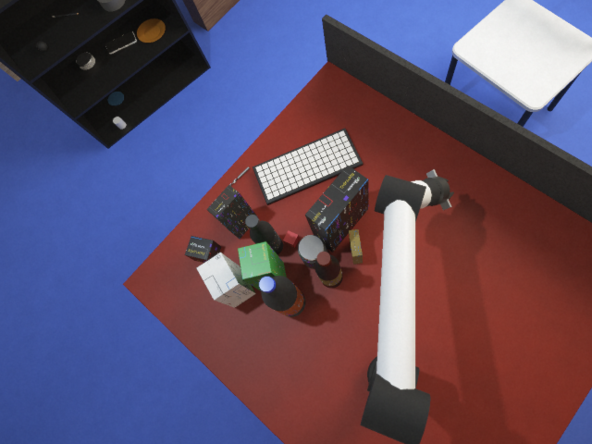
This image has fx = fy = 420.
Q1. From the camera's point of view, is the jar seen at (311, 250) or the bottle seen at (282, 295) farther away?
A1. jar

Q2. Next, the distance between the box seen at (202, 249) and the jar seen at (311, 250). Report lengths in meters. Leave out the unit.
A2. 0.300

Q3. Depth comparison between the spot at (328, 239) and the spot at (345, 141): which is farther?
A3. spot at (345, 141)

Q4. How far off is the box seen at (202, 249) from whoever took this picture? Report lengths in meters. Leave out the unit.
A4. 1.143

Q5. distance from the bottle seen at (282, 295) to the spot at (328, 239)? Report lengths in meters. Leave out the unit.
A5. 0.194

